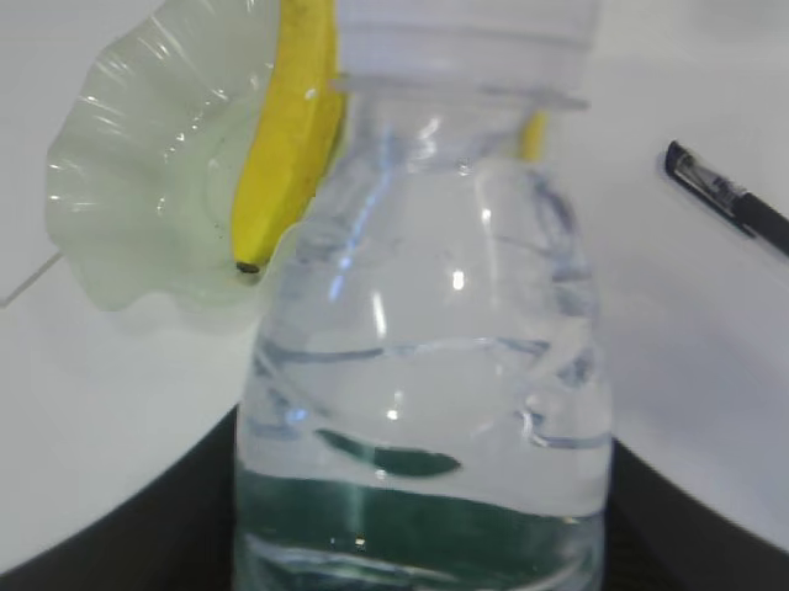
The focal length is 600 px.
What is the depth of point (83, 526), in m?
0.312
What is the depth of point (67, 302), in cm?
38.2
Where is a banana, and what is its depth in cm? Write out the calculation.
Position in the image: (289, 156)
Endpoints: (258, 130), (331, 147)
Size in pixels = sqrt((331 - 258)^2 + (147 - 130)^2) = 75 px
True size ≈ 3.9 cm
Depth = focal length * true size / size in pixels = 600 * 3.9 / 75 = 31.2 cm
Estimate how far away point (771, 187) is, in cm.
24.6
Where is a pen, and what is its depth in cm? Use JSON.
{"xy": [744, 209], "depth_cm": 24.1}
